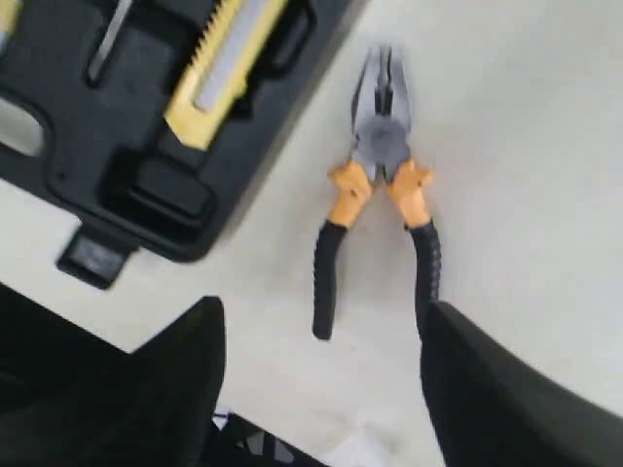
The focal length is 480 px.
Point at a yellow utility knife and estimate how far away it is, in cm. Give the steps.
Position in the image: (240, 24)
Opposite edges: (196, 53), (246, 78)
Apparent size = √((246 − 196)² + (78 − 53)²) = 56 px
Actual size ≈ 2.3 cm
Distance from the camera = focal length × actual size / apparent size = 480 × 2.3 / 56 = 19.7 cm
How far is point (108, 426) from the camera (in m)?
0.061
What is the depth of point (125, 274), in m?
0.268
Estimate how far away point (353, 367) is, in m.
0.278
